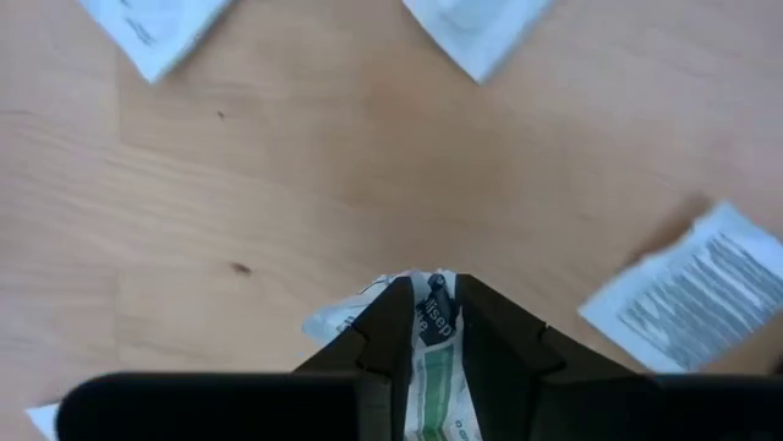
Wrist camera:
The white printed paper packet @ 686,304 sideways from the fingers: how far?
[A] left 8.7 cm
[B] right 8.7 cm
Answer:
B
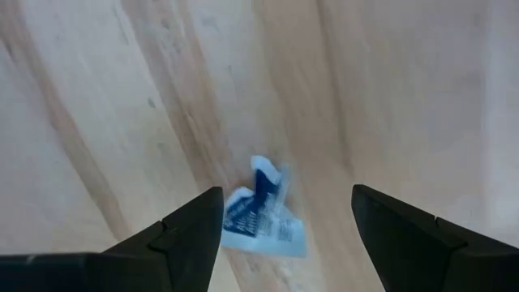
The small white packet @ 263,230 sideways from the fingers: how far (cm)?
Answer:
Left 0.9 cm.
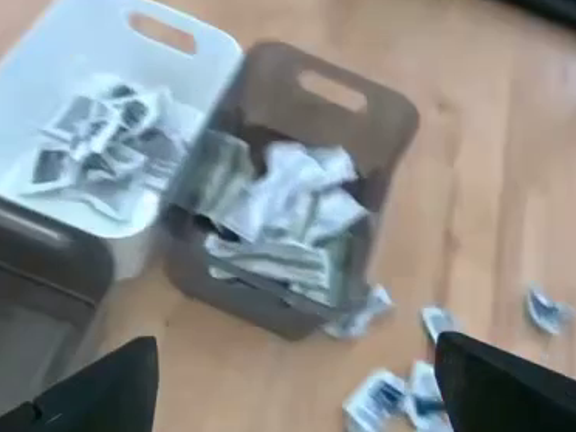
The white bin @ 82,42 sideways from the fingers: how far?
[A] right 14.3 cm
[B] left 14.3 cm
Answer:
B
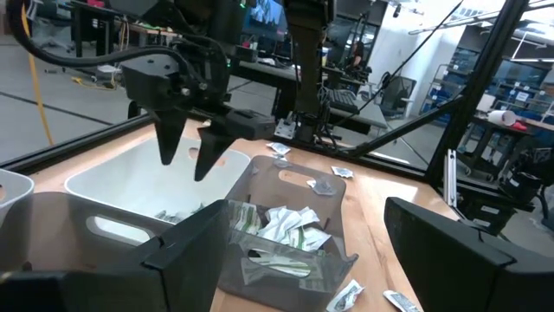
The small white packet @ 347,295 sideways from the fingers: how far?
[A] right 6.5 cm
[B] left 6.5 cm
Answer:
A
